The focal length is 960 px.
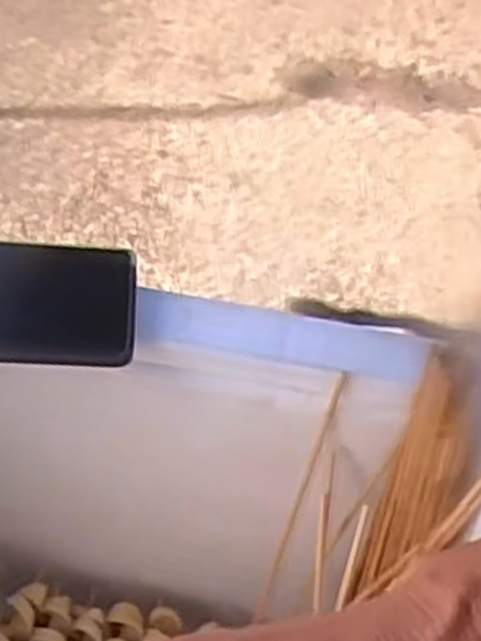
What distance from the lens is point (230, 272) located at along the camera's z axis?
4.086 ft

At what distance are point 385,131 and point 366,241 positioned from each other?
0.233 m

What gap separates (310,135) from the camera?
1423 millimetres

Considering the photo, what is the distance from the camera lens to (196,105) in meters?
1.467

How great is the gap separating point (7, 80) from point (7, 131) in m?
0.118

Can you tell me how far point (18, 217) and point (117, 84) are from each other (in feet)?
0.918

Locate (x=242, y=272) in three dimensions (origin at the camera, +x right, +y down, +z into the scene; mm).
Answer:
(3, -60, 1245)

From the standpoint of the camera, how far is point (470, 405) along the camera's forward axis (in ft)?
1.445

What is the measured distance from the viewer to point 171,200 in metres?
1.331

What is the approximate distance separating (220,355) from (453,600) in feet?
0.759

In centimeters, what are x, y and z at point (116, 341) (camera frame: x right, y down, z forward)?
(-5.9, 1.0, 45.7)

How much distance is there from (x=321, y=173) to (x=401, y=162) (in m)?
0.124

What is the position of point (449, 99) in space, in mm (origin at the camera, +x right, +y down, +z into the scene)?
(310, -325, 1479)

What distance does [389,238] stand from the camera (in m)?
1.286

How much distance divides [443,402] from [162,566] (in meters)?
0.250

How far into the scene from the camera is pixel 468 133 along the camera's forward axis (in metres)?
1.442

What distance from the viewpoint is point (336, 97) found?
1.494 m

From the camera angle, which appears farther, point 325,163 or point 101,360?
point 325,163

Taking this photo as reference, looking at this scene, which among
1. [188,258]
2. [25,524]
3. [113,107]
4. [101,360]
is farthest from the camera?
[113,107]

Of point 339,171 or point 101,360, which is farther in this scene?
point 339,171

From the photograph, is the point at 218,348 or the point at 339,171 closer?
the point at 218,348

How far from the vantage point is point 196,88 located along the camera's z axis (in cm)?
149.0

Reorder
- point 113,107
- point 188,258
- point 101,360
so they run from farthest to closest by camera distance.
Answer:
1. point 113,107
2. point 188,258
3. point 101,360
